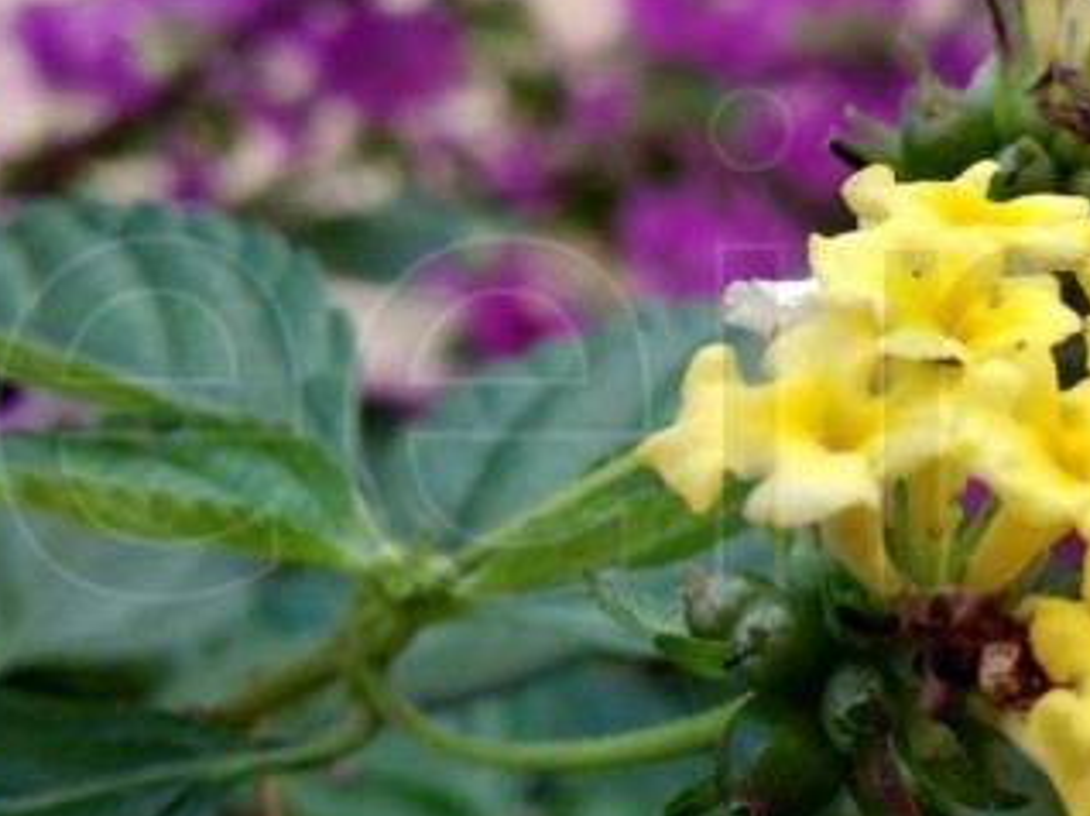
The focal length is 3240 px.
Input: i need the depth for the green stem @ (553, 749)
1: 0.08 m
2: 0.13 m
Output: 2
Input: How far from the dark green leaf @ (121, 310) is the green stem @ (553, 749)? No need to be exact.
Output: 0.04 m
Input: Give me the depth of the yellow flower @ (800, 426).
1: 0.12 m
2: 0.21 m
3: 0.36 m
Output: 1
